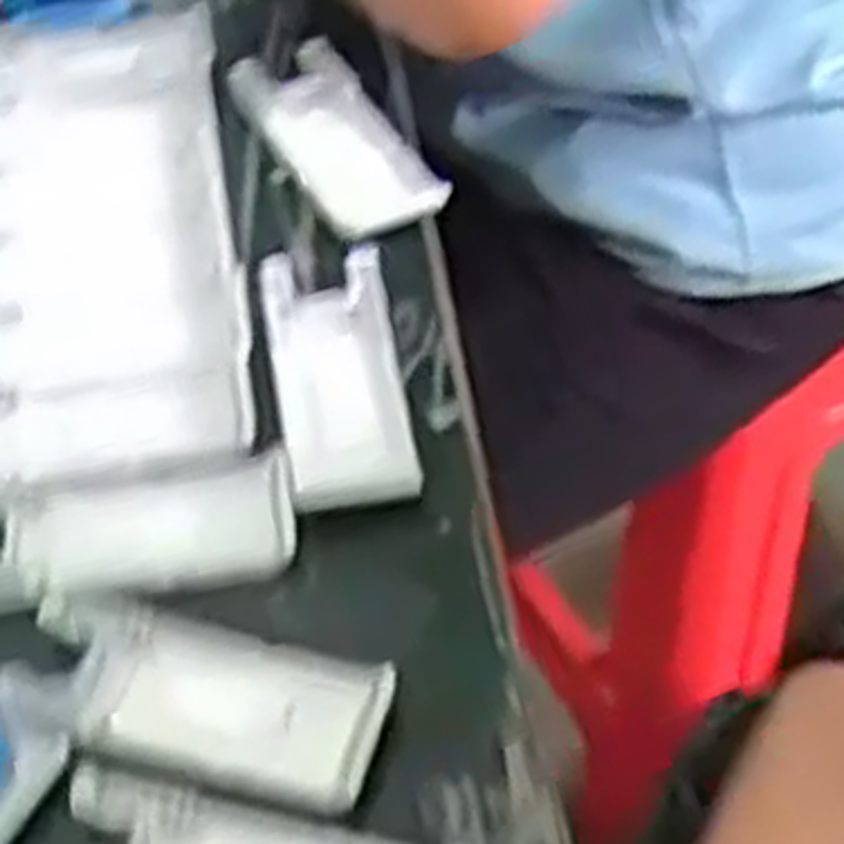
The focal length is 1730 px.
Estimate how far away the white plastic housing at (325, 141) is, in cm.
63.4
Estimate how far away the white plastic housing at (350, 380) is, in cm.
55.1
